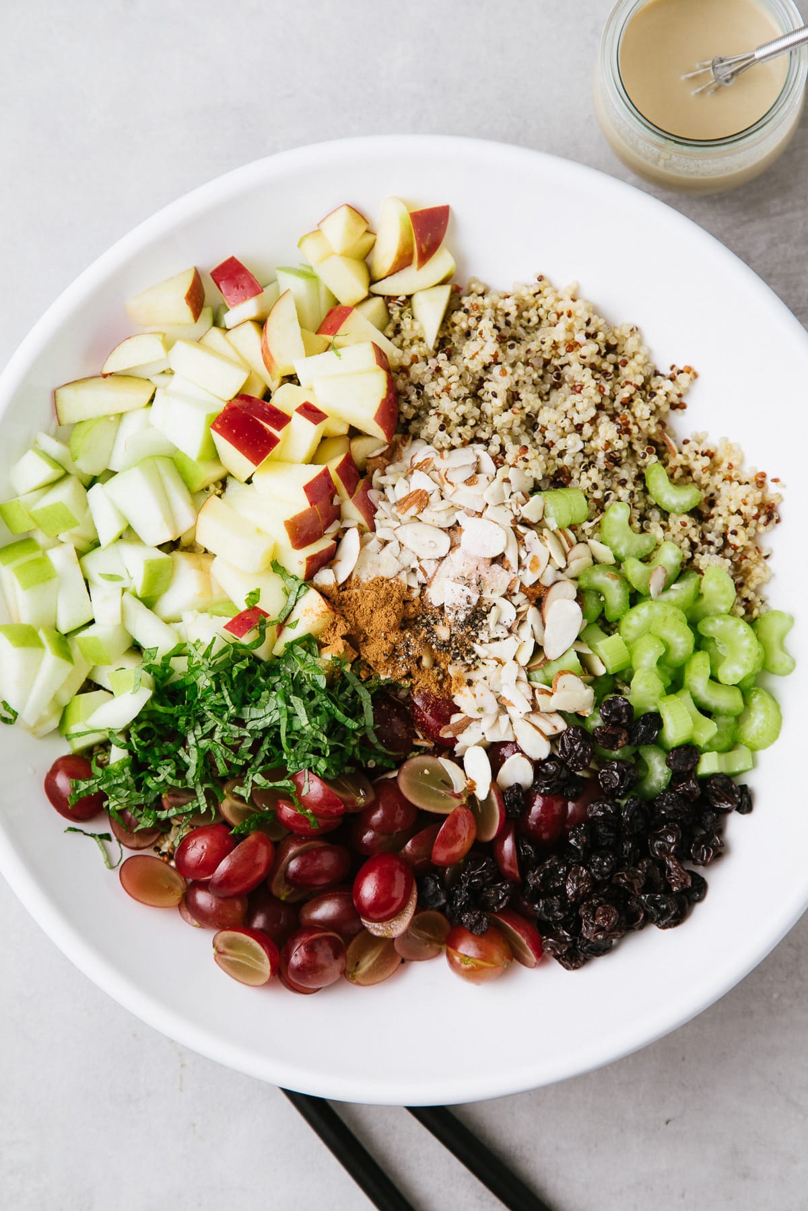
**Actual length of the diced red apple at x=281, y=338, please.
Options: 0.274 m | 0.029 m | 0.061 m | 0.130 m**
0.029 m

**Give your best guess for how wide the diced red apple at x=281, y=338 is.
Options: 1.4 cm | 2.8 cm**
1.4 cm

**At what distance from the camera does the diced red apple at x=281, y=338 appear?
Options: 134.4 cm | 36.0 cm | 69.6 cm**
36.0 cm

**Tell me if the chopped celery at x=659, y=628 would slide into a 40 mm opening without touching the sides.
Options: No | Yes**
Yes

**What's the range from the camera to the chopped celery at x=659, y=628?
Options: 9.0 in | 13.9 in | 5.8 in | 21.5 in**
13.9 in

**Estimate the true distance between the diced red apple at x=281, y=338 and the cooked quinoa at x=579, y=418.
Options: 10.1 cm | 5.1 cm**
10.1 cm

